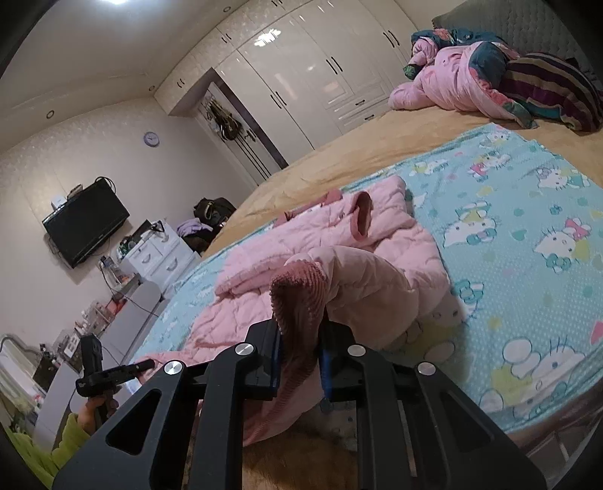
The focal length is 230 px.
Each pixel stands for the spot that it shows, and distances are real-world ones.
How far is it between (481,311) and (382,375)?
21.7 cm

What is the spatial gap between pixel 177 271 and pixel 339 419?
6.180 ft

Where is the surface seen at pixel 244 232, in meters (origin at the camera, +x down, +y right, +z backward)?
(-0.071, -0.252, -1.040)

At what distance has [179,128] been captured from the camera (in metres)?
2.766

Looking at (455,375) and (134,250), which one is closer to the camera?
(455,375)

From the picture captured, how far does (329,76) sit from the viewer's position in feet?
6.919

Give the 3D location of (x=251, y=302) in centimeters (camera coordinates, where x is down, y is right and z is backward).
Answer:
(11.5, -10.2, -47.4)

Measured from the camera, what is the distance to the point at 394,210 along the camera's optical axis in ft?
1.262

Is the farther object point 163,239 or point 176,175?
point 176,175

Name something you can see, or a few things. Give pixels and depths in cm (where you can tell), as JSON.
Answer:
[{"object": "bright green sleeve", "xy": [71, 443]}, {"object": "dark television", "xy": [87, 223]}, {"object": "bed", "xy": [332, 162]}, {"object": "ribbed pink cuff", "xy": [297, 297], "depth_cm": 9.0}]

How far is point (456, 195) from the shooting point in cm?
37.1

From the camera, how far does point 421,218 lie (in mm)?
392

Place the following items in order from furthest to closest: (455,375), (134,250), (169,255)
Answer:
(169,255)
(134,250)
(455,375)

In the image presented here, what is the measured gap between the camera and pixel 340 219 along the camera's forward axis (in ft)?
1.475

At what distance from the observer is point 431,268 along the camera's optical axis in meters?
0.243

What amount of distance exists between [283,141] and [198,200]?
4.328 ft

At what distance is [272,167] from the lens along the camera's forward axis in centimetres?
324.3

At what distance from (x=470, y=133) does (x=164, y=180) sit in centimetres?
282.7
